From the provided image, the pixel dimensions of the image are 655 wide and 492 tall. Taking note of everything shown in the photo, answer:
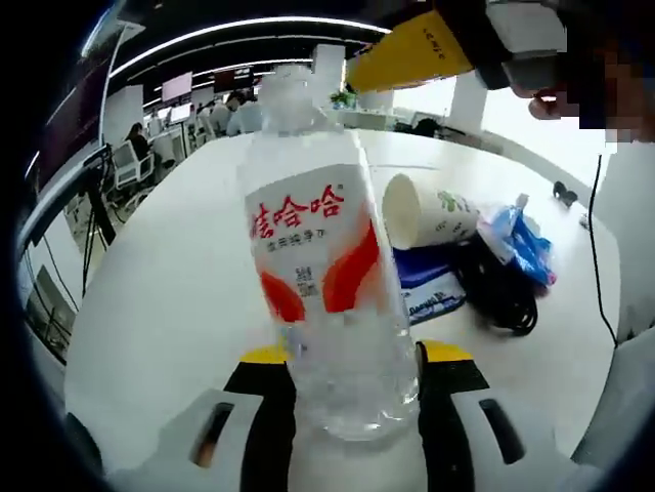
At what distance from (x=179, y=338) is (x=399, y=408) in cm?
16.1

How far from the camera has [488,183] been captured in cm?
49.6

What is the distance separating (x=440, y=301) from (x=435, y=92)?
12.871 ft

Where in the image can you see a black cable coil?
(496, 292)

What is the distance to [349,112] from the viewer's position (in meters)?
2.767

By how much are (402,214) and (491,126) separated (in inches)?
118.55

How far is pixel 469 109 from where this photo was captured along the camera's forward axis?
2.161 m

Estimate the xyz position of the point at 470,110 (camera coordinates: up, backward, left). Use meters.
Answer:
(1.963, -2.155, -1.676)

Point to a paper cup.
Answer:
[435,210]

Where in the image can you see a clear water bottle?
[322,277]

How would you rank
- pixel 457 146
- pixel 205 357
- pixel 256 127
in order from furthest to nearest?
pixel 256 127, pixel 457 146, pixel 205 357

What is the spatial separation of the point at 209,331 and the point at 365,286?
0.449 feet

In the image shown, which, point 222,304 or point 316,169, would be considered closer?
point 316,169

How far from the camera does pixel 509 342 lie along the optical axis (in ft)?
0.457

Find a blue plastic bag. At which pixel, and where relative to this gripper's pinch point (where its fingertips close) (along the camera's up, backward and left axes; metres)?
[520, 244], offset (0.060, -0.059, -0.191)

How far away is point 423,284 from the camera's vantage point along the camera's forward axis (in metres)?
0.182

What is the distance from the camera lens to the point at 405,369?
0.077 metres

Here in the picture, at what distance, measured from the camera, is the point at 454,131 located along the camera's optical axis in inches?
84.98

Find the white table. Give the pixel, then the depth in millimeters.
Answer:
[174,267], 176 millimeters

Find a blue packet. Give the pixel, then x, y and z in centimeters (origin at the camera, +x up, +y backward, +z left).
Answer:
(430, 287), at (-3.0, -17.8, -7.1)

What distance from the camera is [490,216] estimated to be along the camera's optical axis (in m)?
0.191

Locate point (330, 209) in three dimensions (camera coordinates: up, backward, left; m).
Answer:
(0.013, -0.065, 0.006)

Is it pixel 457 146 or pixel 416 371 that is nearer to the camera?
pixel 416 371
